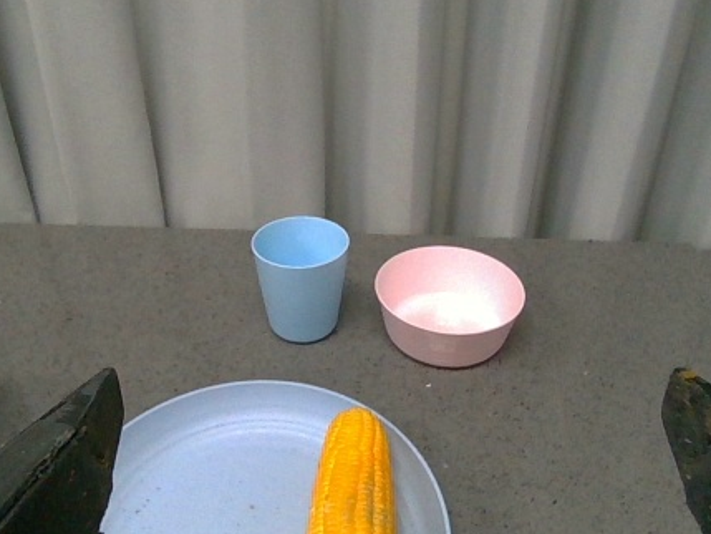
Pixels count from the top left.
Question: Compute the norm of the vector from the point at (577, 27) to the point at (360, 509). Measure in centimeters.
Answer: ~50 cm

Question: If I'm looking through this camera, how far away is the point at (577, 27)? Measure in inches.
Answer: ~25 in

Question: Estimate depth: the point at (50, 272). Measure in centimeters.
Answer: ~64 cm

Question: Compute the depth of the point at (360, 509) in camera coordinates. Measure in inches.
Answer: ~14 in

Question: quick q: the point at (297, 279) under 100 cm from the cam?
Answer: yep

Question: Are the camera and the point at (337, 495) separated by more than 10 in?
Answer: yep

